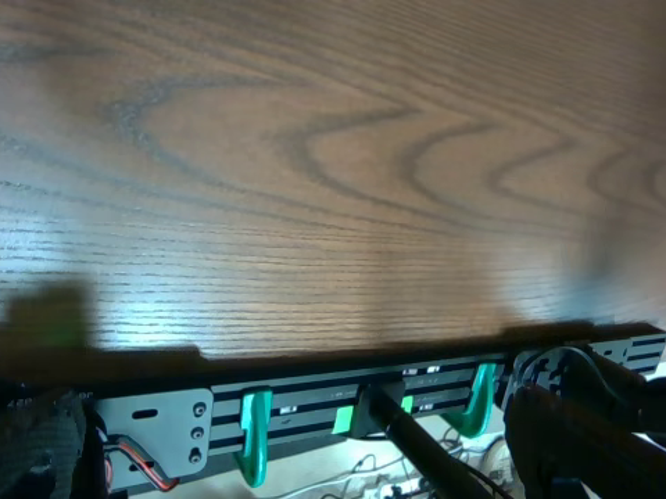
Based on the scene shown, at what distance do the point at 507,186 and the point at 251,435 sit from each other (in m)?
0.306

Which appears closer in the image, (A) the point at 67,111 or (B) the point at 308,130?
(A) the point at 67,111

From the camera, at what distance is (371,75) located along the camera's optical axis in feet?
1.056

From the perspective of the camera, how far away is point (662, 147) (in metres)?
0.524

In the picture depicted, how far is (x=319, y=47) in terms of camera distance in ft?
0.976

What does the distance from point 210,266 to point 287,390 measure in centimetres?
11.3

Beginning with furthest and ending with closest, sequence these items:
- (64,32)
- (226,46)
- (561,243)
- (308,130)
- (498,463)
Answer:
(498,463) > (561,243) > (308,130) > (226,46) > (64,32)

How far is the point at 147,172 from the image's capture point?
26.6cm

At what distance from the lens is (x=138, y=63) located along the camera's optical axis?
247 millimetres

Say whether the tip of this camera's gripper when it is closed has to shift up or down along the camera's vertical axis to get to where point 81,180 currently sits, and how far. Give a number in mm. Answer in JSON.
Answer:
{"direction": "up", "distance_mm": 74}

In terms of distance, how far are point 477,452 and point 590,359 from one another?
0.155 metres

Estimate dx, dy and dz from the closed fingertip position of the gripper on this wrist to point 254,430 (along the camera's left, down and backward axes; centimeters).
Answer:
(4.9, 9.7, -22.8)

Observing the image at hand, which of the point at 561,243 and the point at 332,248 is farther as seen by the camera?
the point at 561,243

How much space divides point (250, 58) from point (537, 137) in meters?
0.278

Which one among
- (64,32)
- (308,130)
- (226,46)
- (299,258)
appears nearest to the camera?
(64,32)

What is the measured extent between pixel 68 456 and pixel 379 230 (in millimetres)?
297

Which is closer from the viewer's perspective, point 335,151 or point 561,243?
point 335,151

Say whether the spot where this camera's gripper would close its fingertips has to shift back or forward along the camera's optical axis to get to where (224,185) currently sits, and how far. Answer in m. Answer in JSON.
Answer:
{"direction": "forward", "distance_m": 0.197}

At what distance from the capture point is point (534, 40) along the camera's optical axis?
1.273 ft

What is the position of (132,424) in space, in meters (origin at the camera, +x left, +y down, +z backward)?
(0.125, 0.109, -0.270)

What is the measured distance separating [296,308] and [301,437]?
0.107m

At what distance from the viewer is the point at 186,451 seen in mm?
289

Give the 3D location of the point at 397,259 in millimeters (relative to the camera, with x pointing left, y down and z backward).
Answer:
(-53, 9, -382)

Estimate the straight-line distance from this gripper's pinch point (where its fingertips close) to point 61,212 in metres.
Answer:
0.221

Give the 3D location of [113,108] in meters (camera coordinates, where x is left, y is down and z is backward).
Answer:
(0.126, -0.080, -0.247)

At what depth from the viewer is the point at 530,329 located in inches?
19.80

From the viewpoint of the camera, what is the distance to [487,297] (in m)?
0.452
